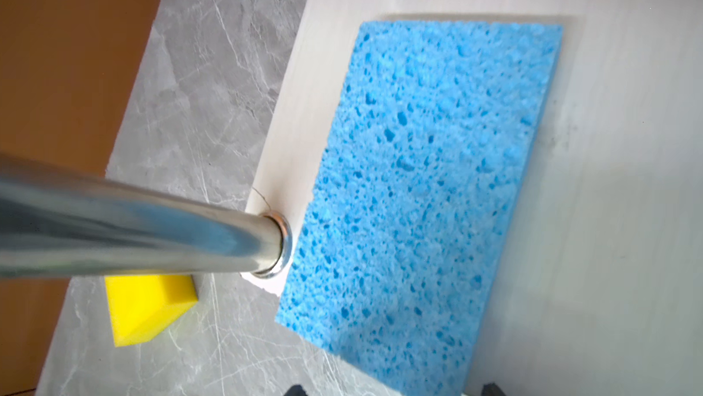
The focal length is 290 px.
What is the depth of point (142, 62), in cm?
33.1
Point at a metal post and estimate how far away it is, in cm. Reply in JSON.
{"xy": [70, 224], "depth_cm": 7.3}
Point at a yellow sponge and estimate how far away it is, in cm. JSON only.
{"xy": [148, 300], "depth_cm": 23.4}
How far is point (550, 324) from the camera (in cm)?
9.3
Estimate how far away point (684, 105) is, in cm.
8.5
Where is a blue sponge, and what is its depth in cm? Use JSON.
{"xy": [435, 125], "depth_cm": 10.1}
